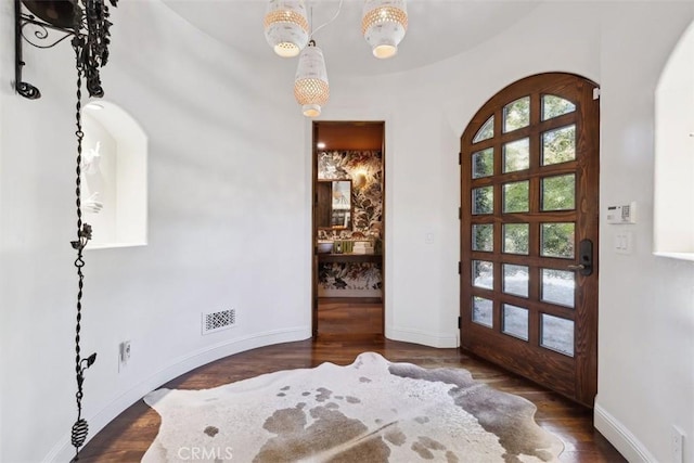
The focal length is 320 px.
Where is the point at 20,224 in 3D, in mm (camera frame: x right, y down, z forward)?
(-1329, -26, 1281)

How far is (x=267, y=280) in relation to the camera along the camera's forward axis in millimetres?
3195

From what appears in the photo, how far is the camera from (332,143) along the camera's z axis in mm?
4945

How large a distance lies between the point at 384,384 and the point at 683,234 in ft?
6.26

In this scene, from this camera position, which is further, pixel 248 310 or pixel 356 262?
pixel 356 262

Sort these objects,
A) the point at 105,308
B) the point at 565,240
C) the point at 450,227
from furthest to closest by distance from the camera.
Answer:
the point at 450,227 → the point at 565,240 → the point at 105,308

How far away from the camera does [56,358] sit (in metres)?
1.49

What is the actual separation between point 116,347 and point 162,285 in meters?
0.50

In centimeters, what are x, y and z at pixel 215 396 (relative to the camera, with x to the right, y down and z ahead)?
(-90, 113, 215)

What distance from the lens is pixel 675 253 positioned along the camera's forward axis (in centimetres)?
146

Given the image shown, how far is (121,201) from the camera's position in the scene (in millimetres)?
2232

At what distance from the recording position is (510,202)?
2.63 metres

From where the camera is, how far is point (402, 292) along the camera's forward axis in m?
3.34

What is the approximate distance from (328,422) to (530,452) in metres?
1.08

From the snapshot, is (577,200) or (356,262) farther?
(356,262)

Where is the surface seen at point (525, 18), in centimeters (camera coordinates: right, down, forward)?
(140, -166, 247)

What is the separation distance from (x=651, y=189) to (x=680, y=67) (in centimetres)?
55

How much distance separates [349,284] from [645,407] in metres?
4.11

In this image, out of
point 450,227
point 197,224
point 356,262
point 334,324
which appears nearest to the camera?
point 197,224

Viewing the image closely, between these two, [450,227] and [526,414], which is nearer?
[526,414]

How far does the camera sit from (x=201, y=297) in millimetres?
2668

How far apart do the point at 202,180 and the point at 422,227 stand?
6.94ft

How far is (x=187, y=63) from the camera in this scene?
2.54 m
